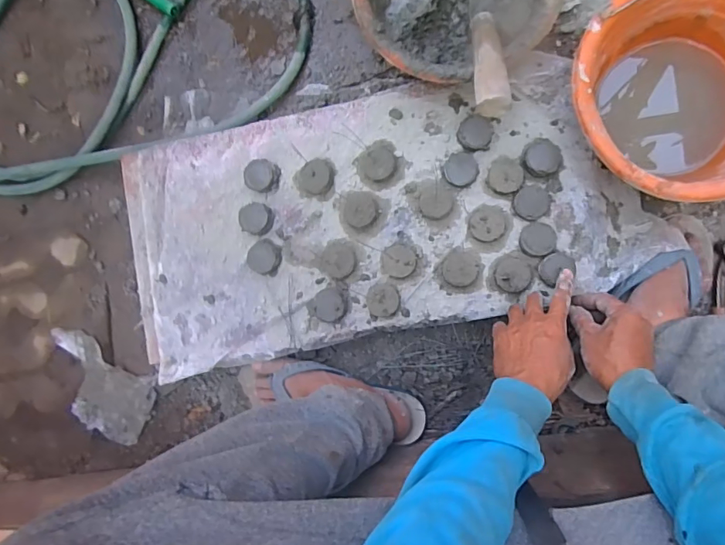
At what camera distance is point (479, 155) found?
59.5 centimetres

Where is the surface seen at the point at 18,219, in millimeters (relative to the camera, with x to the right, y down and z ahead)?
(-551, -86, 758)

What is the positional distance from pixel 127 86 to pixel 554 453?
81.9cm

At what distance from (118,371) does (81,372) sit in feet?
0.21

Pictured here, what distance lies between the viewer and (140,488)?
373mm

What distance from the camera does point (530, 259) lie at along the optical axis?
58.4 centimetres

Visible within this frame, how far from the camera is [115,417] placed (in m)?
0.75

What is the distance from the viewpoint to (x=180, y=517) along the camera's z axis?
0.34 metres

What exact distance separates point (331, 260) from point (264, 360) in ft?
0.57

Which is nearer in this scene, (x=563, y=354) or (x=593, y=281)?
(x=563, y=354)

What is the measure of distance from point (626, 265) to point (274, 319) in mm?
465

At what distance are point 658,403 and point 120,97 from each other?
2.711ft

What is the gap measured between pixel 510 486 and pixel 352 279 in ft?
1.06

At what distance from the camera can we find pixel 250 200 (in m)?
0.64

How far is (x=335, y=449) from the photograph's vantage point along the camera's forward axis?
1.702 ft

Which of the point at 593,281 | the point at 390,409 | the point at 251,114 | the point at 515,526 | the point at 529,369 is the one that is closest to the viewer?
the point at 515,526

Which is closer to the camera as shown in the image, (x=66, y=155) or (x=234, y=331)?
(x=234, y=331)

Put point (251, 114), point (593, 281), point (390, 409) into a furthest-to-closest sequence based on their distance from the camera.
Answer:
point (251, 114) > point (390, 409) > point (593, 281)

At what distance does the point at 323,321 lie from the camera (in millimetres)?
616

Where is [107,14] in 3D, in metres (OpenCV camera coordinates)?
(-0.405, -0.411, 0.740)

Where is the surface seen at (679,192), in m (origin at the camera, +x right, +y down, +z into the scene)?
(0.338, -0.086, 0.478)

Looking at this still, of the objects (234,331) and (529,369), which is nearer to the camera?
(529,369)

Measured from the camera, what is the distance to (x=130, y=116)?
2.420 feet
